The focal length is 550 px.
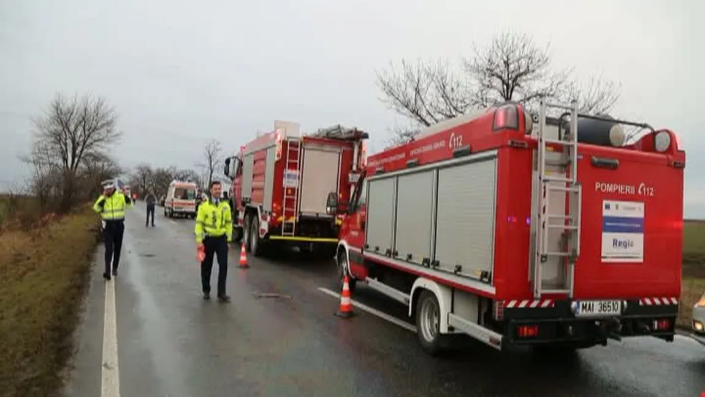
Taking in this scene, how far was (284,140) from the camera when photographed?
13820 millimetres

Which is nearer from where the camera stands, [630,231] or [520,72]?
[630,231]

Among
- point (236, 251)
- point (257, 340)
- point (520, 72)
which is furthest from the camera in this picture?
point (520, 72)

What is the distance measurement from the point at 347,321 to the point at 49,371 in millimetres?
3776

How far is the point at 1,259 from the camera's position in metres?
12.7

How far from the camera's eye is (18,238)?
16750 mm

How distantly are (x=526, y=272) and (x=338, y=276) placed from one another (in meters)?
7.05

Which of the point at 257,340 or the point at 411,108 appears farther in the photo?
the point at 411,108

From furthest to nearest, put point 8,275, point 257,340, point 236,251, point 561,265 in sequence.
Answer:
point 236,251
point 8,275
point 257,340
point 561,265

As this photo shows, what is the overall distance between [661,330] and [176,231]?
71.1 feet

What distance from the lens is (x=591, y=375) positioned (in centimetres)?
561

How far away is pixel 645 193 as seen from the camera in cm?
551

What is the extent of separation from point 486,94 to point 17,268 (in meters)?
15.6

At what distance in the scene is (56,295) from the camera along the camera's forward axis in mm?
7871

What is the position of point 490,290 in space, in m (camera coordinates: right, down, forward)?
(1.28, 0.85, 5.05)

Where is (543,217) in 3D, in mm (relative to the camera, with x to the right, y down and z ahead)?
(1749, 174, 4992)

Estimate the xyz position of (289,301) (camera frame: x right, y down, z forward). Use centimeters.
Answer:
(-102, 167, 884)

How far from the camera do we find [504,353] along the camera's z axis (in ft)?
21.1

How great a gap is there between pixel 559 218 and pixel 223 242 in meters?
5.55

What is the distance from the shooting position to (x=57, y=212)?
1080 inches

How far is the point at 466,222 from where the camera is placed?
5656 millimetres

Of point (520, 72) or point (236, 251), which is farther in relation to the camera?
point (520, 72)

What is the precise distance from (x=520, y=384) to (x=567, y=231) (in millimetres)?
1538
